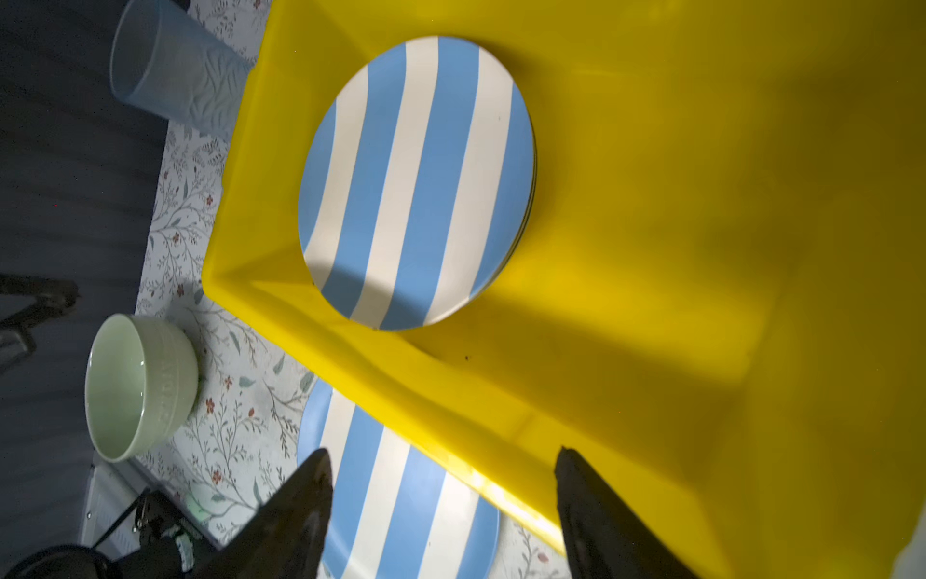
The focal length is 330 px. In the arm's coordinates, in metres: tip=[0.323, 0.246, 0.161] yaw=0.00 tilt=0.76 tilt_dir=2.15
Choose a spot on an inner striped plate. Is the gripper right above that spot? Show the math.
Inner striped plate: pixel (416, 180)
Spot straight below the gripper: (539, 390)
Error right in the image ≈ -0.075 m
Error up in the image ≈ 0.140 m
Image right, in the arm's axes = (cos(yaw), sin(yaw)) = (cos(0.00), sin(0.00)) = (1.000, 0.000)
Image up, in the arm's axes = (-sin(yaw), cos(yaw)) = (0.000, 1.000)
Move = error right × image right + error up × image up = -0.075 × (1.000, 0.000) + 0.140 × (0.000, 1.000) = (-0.075, 0.140) m
Target = tip + move = (0.323, 0.246) + (-0.075, 0.140) = (0.248, 0.386) m
Length of the move = √((-0.075)² + 0.140²) = 0.159 m
Lined up (within 0.02 m)? 0.159 ≥ 0.02, so no
